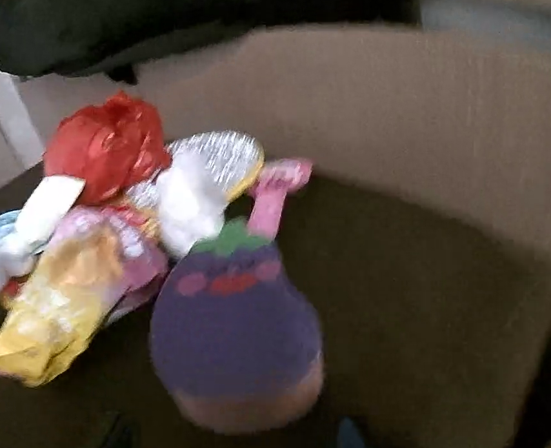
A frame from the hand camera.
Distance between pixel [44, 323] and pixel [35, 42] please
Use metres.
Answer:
0.45
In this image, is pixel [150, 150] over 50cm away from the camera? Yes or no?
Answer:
No.
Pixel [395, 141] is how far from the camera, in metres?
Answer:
0.26
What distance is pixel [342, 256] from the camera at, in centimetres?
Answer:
22
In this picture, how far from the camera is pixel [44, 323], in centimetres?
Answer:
16
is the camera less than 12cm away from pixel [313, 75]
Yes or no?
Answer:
No.
